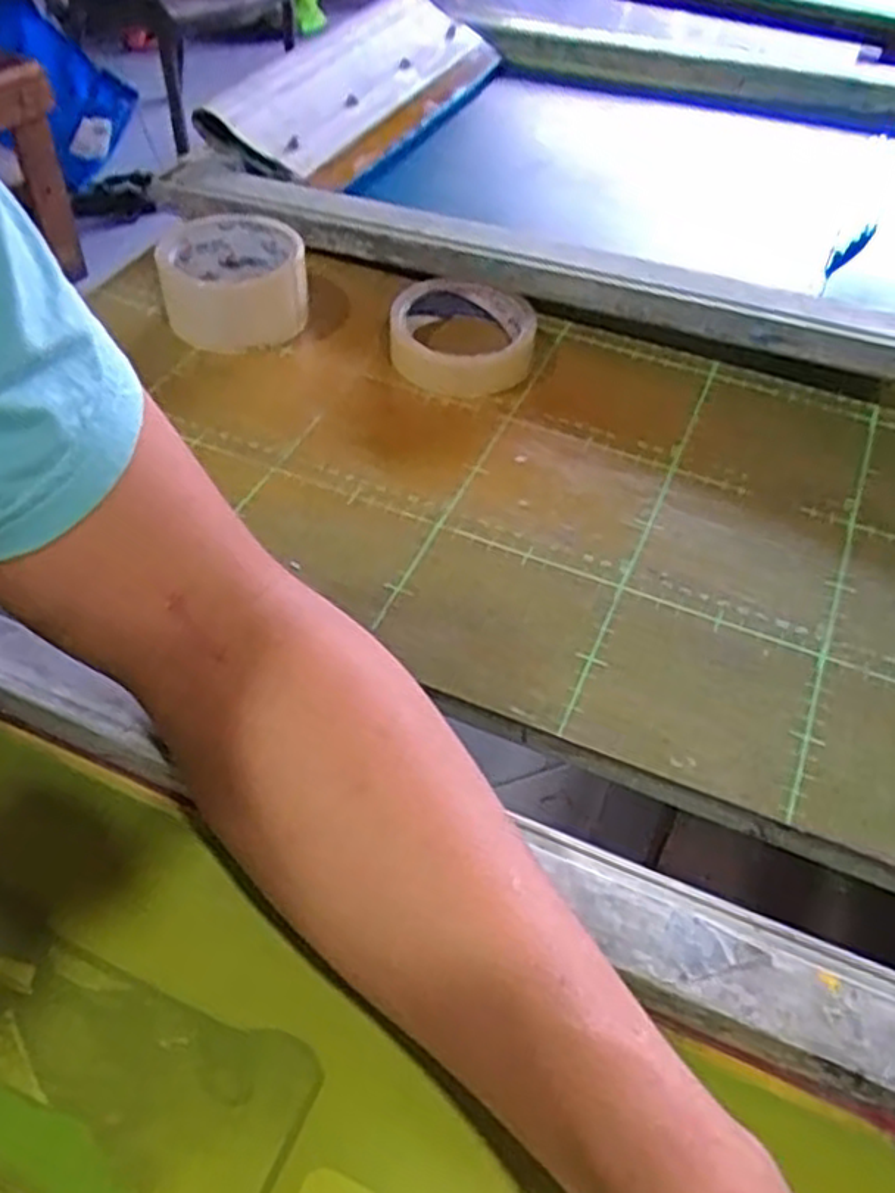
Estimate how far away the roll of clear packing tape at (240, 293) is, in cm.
60.0
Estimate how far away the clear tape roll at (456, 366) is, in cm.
58.8
